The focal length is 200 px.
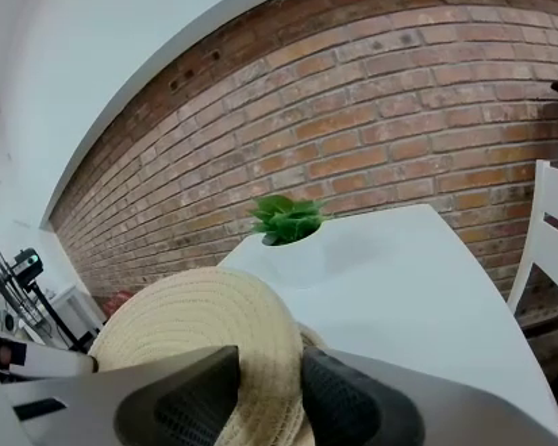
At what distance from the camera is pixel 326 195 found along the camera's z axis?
25.11 inches

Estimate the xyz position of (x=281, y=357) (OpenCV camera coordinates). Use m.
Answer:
(0.002, 0.074, 0.098)

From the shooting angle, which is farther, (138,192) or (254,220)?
(138,192)

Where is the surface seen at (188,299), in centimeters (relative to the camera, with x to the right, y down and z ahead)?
(-6.5, 5.4, 13.1)

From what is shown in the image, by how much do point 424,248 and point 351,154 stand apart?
34.3 centimetres

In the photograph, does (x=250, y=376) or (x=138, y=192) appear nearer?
(x=250, y=376)

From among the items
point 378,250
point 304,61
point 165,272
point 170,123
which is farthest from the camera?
point 165,272

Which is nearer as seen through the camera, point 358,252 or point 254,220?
point 358,252

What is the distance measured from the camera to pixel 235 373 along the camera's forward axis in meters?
0.09

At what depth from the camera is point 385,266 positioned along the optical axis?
32.8cm

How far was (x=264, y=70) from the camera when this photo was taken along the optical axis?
0.56 m

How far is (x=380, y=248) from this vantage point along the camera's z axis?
38.8 centimetres

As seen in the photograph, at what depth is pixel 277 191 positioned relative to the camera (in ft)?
2.24

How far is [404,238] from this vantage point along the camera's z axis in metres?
0.39

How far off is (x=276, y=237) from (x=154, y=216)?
2.760 feet

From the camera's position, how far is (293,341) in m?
0.10

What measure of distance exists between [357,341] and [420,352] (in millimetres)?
74

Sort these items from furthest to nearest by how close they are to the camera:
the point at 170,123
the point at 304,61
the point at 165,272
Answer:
1. the point at 165,272
2. the point at 170,123
3. the point at 304,61

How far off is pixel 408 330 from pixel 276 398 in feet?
0.64

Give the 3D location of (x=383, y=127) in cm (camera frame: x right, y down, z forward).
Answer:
(28.6, -26.8, 52.2)

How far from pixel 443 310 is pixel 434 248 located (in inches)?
6.16

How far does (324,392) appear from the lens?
7.5 centimetres

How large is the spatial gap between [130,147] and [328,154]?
2.888ft
